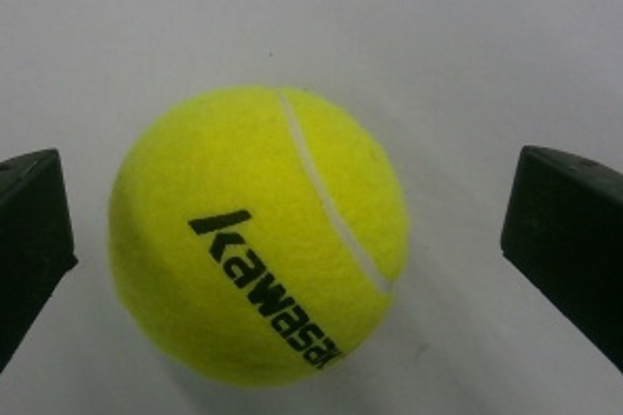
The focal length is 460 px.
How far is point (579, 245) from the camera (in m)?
0.075
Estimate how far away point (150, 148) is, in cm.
8.8
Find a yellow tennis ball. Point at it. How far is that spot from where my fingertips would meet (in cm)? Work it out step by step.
Where the fingertips would meet: pixel (290, 201), depth ≈ 11.2 cm
Yellow tennis ball: pixel (259, 234), depth ≈ 7.6 cm
Forward = object depth − fingertip depth = 7.6 − 11.2 = -3.6 cm
Right of the fingertips ≈ -0.8 cm
Down from the fingertips ≈ 0.3 cm
Total distance = √(forward² + right² + down²) = √((-3.6)² + (-0.8)² + 0.3²) = 3.7 cm
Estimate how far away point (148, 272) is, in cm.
8.2
